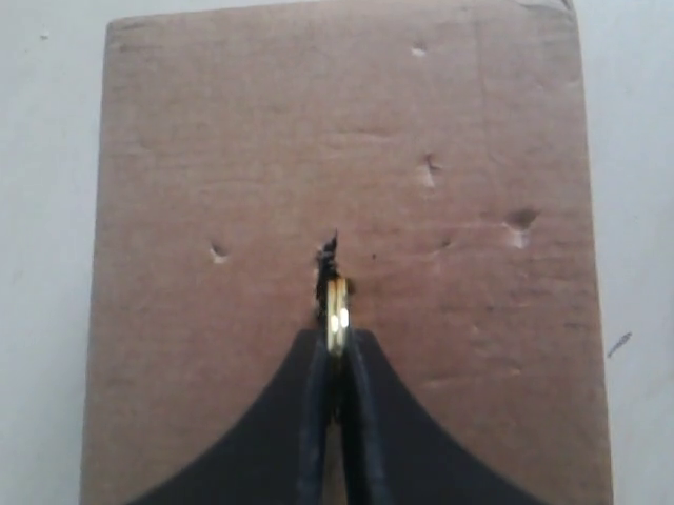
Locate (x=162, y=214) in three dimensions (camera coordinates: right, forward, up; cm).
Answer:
(-4.8, 14.5, 0.4)

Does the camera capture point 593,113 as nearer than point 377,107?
No

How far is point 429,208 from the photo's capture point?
13.4cm

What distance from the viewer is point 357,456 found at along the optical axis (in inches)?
3.35

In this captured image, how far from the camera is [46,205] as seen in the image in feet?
0.890

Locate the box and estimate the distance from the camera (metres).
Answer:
(212, 158), 0.145 metres

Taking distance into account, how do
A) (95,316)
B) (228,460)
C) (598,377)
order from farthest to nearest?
(95,316), (598,377), (228,460)

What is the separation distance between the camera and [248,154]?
143mm

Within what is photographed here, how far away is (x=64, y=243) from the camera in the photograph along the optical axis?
267mm

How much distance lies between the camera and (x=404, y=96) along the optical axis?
0.139 m

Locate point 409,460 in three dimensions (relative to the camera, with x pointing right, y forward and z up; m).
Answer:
(0.010, 0.069, -0.030)

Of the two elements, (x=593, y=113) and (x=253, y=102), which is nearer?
(x=253, y=102)

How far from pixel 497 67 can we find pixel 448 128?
2.0 centimetres

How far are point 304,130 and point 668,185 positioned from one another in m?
0.173

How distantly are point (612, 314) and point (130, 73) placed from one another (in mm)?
207

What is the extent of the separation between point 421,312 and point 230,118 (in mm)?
75

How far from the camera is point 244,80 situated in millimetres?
146

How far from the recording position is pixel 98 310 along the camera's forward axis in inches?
5.69
